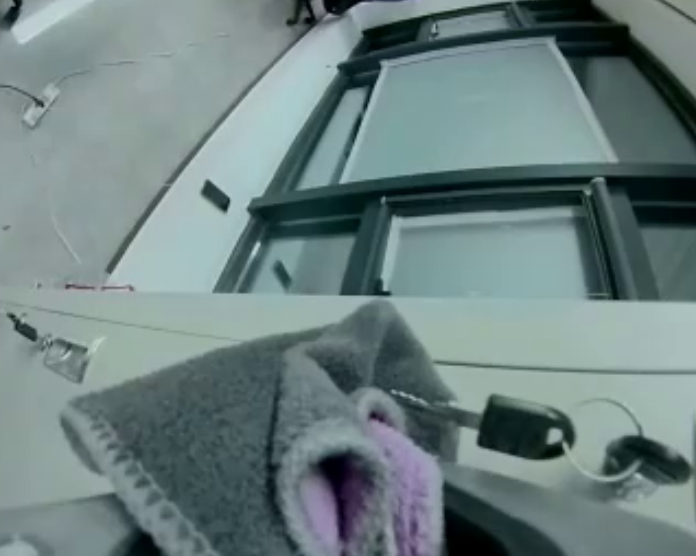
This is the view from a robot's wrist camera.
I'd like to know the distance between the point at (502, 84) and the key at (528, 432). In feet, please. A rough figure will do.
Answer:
7 ft.
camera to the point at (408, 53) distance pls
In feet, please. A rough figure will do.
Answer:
7 ft.
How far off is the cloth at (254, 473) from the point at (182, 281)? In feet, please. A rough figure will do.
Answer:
4 ft.
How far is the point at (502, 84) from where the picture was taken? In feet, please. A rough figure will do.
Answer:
6 ft.
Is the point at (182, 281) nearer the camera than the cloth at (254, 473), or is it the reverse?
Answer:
The cloth at (254, 473).
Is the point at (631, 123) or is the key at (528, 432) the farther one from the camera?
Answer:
The point at (631, 123).
